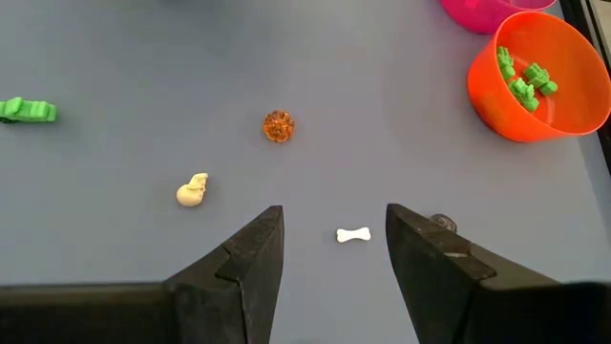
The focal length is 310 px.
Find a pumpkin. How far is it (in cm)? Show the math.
Pixel: (278, 125)
Edge pixels: (278, 110), (278, 142)
Size in the image = 142 - 110 = 32 px
True size ~ 2.4 cm
Distance = focal length * true size / size in the image = 310 * 2.4 / 32 = 23.2 cm
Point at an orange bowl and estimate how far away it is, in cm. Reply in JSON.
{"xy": [549, 72], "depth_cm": 30.3}
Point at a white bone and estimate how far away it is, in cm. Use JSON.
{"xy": [353, 234], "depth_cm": 22.2}
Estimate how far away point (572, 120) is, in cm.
28.0
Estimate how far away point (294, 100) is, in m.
0.245
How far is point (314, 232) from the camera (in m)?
0.220
